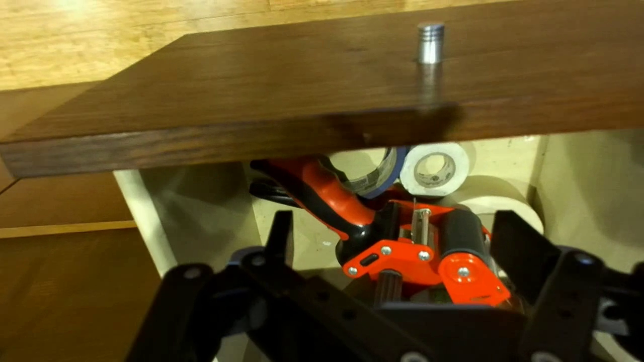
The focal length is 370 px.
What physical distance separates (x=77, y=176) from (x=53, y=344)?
0.316m

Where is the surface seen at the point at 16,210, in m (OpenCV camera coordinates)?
(-0.405, 0.036, 0.488)

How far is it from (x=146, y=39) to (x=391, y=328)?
1.181 metres

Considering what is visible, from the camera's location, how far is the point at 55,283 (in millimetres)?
371

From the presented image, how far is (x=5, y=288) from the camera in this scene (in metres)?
0.372

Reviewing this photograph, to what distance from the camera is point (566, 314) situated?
8.4cm

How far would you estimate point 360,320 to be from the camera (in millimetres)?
83

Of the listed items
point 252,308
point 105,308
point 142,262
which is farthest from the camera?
point 142,262

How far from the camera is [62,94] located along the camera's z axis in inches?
39.44

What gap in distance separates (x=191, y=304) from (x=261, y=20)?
1058mm

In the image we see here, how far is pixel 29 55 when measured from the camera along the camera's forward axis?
1063 mm

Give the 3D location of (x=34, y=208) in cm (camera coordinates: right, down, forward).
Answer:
(-38.1, 3.4, 48.7)

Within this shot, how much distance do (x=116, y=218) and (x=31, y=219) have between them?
0.115m

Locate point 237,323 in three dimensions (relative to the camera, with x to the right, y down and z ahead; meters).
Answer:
(-0.027, 0.044, 0.116)

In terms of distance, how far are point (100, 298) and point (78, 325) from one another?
0.095ft

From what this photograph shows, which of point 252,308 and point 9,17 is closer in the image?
point 252,308

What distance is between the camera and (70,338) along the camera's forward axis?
1.029ft

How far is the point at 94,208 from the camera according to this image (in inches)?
18.70

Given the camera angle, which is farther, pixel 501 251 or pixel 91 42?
pixel 91 42

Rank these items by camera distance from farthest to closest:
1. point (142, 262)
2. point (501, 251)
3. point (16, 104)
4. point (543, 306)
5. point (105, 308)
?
point (16, 104)
point (142, 262)
point (105, 308)
point (501, 251)
point (543, 306)

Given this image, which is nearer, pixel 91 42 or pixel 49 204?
pixel 49 204

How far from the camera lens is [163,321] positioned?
8.9 centimetres

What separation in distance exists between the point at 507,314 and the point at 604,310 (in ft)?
0.147
